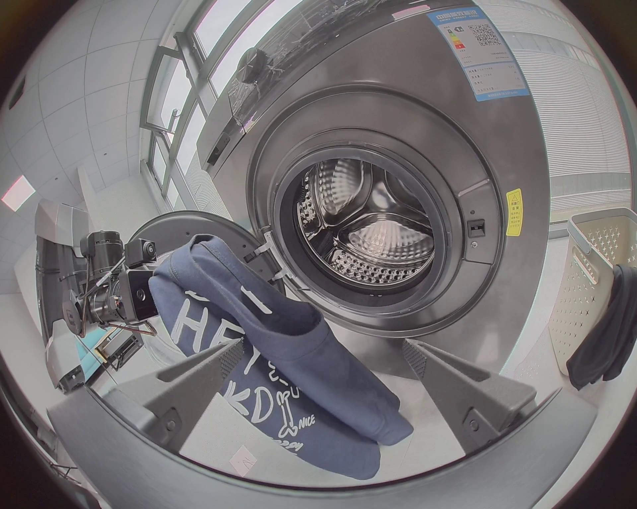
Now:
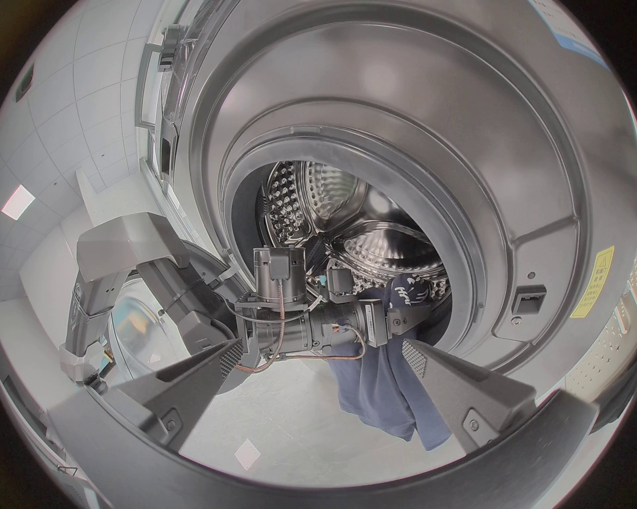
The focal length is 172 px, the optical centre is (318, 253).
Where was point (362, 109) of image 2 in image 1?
[385, 137]
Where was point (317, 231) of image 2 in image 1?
[325, 225]
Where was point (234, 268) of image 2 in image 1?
[268, 244]
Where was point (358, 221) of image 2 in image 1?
[362, 215]
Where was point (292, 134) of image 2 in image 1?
[348, 145]
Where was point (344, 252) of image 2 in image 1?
[349, 243]
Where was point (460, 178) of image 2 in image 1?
[427, 168]
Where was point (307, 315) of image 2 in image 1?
moved
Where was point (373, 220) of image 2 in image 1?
[375, 213]
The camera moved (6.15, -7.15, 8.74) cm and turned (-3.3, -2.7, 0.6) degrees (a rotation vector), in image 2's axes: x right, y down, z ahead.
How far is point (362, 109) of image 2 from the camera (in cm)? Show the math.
In image 1: (385, 137)
Lens distortion: too large to triangulate
Depth by eye ≈ 7.0 cm
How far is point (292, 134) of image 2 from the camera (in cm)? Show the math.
In image 1: (348, 145)
Lens distortion: too large to triangulate
Depth by eye ≈ 9.5 cm
